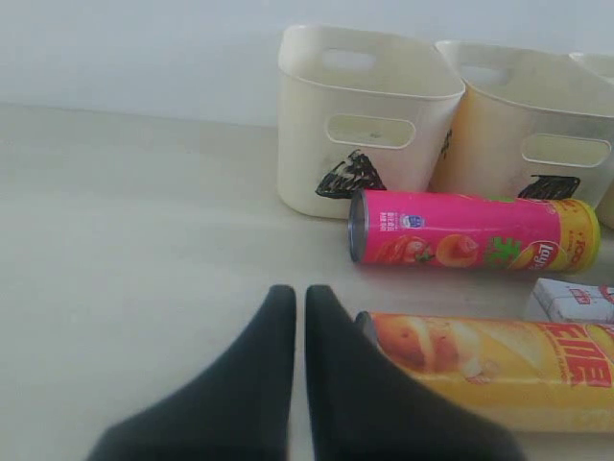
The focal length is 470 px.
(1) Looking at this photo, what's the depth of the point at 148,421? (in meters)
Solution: about 0.058m
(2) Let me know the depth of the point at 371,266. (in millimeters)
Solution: about 434mm
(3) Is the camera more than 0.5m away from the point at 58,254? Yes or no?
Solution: no
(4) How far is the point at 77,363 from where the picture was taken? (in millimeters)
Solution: about 313mm
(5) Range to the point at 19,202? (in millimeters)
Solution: about 454mm
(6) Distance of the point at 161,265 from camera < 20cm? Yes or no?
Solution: no
